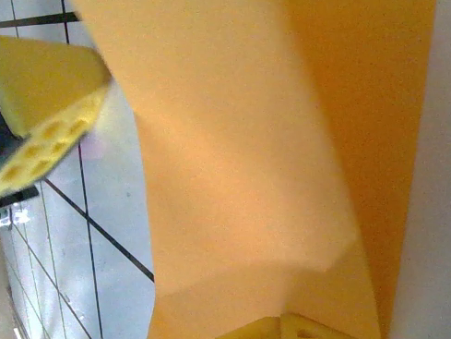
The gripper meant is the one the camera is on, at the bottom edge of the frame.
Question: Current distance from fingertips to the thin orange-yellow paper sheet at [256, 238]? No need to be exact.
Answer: Around 1 inch

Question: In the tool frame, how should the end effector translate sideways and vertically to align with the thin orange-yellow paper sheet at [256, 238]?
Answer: Left: 6 mm and up: 23 mm

